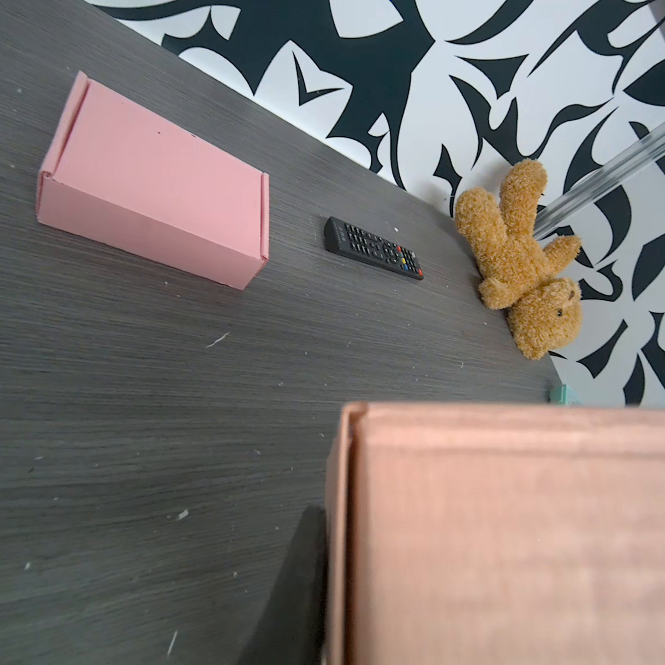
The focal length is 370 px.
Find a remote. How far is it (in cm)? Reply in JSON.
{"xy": [347, 239], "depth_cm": 43.2}
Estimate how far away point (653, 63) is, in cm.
58.6
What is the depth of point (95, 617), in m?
0.18
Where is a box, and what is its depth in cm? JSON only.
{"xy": [140, 188], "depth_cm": 26.1}
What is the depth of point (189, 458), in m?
0.24
